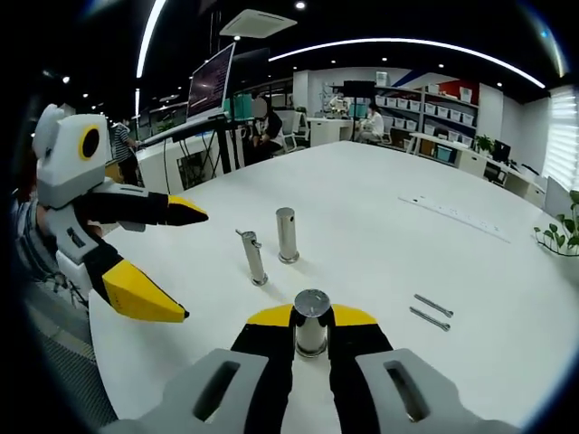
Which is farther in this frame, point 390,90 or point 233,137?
point 390,90

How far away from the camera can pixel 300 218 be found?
0.308m

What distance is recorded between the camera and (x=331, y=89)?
179.12 inches

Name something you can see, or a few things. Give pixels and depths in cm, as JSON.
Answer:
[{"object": "upright pin", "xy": [312, 312], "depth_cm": 9.5}]

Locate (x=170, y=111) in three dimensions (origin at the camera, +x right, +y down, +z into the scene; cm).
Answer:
(-363.2, -303.7, 374.3)

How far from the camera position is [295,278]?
0.665 ft

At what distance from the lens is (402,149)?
12.913 ft

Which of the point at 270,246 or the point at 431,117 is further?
the point at 431,117

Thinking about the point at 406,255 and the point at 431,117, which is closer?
the point at 406,255

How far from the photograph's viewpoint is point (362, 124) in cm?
335.9

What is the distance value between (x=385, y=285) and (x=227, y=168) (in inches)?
28.24

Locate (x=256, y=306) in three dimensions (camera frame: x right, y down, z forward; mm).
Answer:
(-43, 84, 170)

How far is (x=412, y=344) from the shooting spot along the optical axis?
0.124 meters

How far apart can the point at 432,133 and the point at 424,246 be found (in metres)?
4.778

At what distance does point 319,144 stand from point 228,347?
11.463 feet

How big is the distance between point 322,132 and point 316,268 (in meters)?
3.353

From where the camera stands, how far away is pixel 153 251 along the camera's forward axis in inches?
9.07

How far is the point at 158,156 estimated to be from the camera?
4.365 feet
